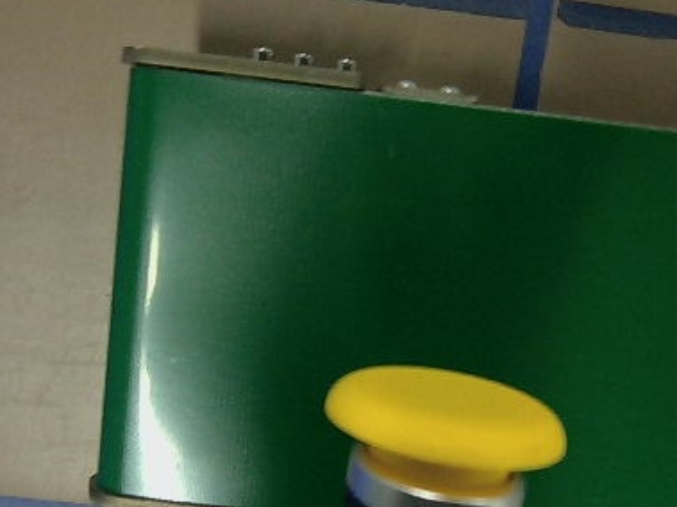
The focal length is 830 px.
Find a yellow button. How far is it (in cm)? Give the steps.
Location: (440, 418)
Edges: (328, 398), (563, 451)
Size in the image = √((563 - 328)² + (451 - 398)²) = 241 px
Physical size ≈ 4.5 cm
Depth = focal length · physical size / size in the image = 830 · 4.5 / 241 = 15.5 cm
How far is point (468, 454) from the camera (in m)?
0.144
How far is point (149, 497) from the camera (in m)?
0.296
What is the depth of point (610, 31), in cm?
33.6
